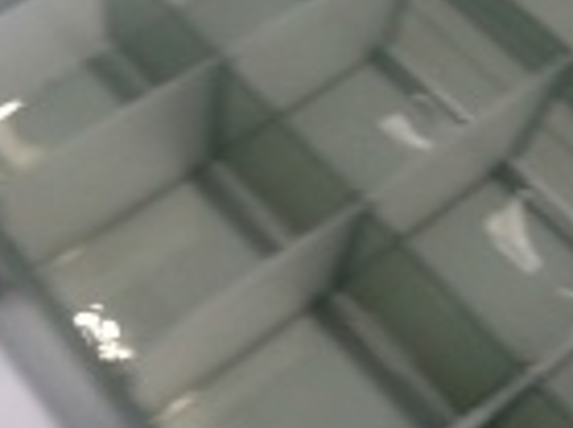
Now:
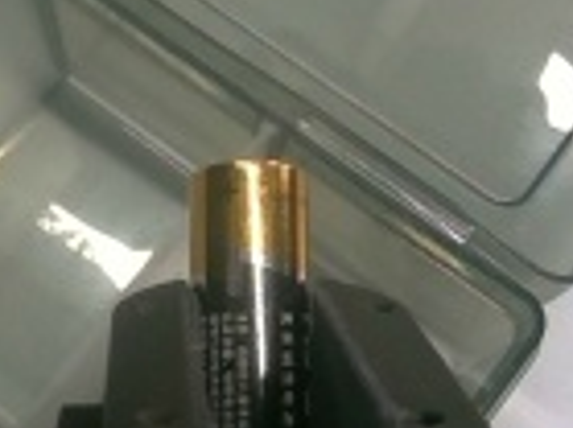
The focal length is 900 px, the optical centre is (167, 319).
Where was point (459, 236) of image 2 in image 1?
out of view
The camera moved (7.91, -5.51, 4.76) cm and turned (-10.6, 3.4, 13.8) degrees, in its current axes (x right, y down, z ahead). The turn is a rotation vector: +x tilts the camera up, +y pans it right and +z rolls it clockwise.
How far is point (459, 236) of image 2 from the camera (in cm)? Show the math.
Match in image 1: out of view, so can't triangulate
Depth by eye ≈ 13.4 cm
